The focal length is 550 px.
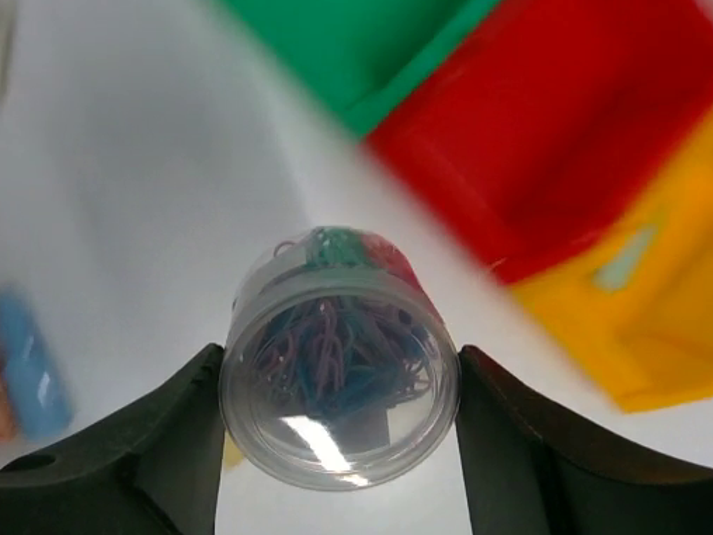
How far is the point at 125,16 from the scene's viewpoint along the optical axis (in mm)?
301

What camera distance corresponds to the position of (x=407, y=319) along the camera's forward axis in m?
0.133

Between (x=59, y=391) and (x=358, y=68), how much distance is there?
0.254m

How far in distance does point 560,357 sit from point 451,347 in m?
0.267

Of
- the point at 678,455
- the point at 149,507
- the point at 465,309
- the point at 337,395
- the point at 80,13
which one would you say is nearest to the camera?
the point at 149,507

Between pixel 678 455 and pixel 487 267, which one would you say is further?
pixel 678 455

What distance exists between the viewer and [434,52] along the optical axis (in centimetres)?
25.6

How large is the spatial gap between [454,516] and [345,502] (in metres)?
0.075

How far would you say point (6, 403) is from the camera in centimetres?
30.1

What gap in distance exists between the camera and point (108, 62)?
0.302 metres

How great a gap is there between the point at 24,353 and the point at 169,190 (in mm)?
120

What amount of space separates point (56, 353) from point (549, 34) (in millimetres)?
353

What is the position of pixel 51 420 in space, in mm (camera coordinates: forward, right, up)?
(305, -171, -86)

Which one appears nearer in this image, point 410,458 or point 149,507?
point 149,507

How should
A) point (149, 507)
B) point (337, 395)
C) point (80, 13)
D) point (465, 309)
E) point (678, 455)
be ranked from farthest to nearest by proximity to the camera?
point (678, 455) → point (465, 309) → point (80, 13) → point (337, 395) → point (149, 507)

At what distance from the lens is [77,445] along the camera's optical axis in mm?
82

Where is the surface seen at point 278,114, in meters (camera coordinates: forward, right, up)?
(0.323, -0.046, 0.089)

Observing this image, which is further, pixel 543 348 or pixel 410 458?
pixel 543 348

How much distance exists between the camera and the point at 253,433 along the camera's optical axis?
129 mm

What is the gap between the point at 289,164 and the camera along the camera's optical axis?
32.6 centimetres

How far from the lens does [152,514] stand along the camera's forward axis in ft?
0.278

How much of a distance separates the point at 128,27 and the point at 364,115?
0.141m

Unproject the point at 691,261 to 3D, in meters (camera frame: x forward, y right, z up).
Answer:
(0.380, 0.231, 0.004)
